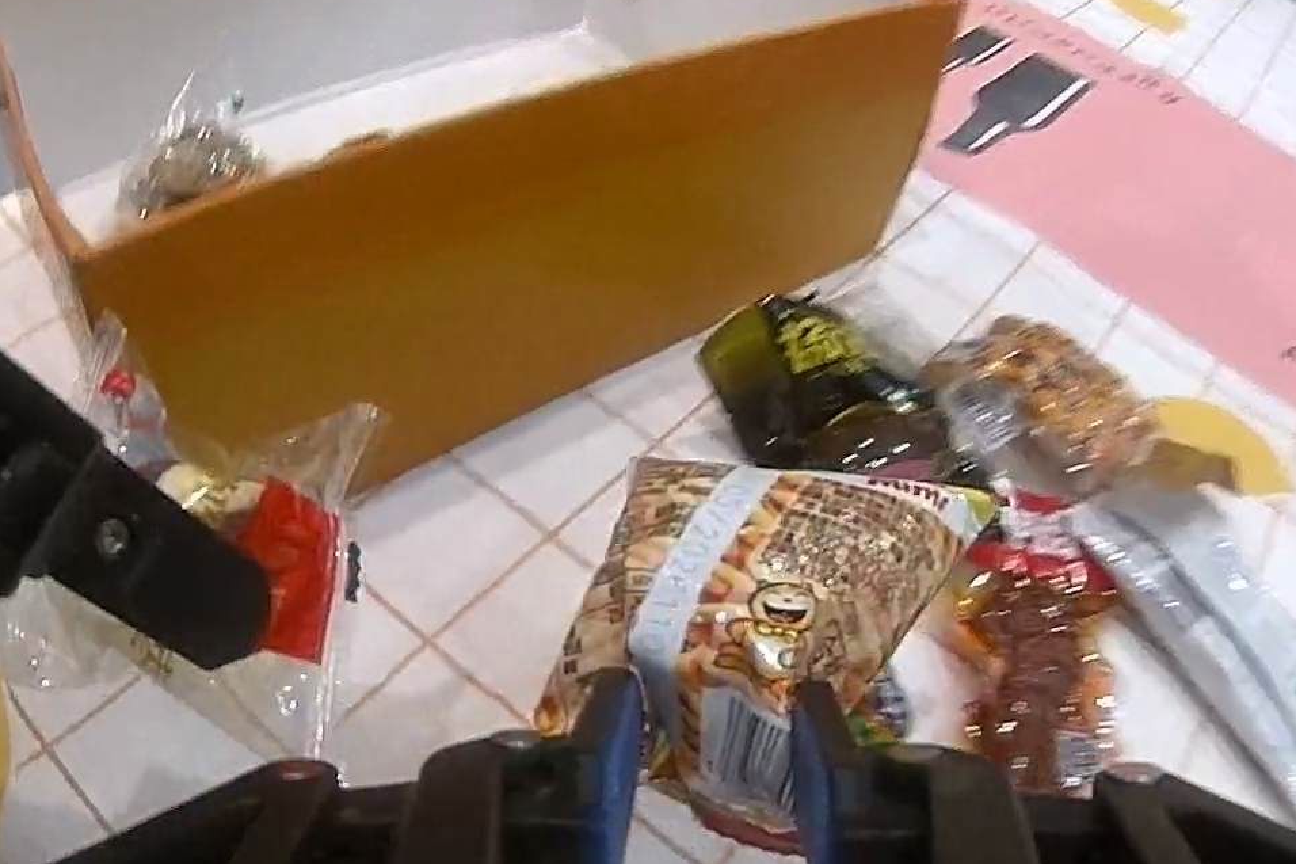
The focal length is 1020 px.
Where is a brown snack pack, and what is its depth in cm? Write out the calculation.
Location: (738, 585)
Endpoints: (660, 777), (820, 474)
Apparent size = √((820 − 660)² + (777 − 474)²) = 343 px
True size ≈ 5.3 cm
Distance from the camera = focal length × true size / apparent size = 1020 × 5.3 / 343 = 15.8 cm
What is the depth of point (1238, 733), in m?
0.280
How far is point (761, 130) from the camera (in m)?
0.296
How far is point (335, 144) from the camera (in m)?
0.392
